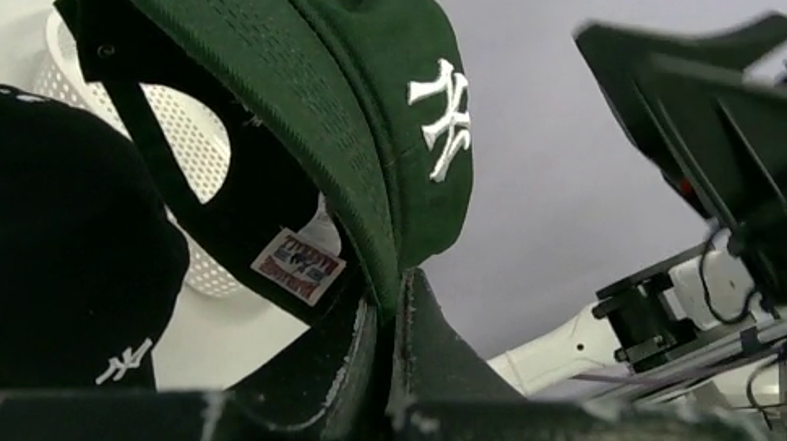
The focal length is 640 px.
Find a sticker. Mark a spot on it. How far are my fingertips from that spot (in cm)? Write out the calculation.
Where the fingertips would meet: pixel (398, 277), depth ≈ 14.9 cm
Sticker: pixel (297, 266), depth ≈ 17.4 cm
Ahead = object depth - fingertip depth = 17.4 - 14.9 = 2.5 cm
Right of the fingertips ≈ -2.8 cm
Down from the fingertips ≈ 0.0 cm
Total distance = sqrt(ahead^2 + right^2 + down^2) = sqrt(2.5^2 + (-2.8)^2 + 0.0^2) = 3.8 cm
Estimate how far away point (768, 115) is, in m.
0.26
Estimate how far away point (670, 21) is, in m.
0.75
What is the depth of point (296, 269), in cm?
17.4
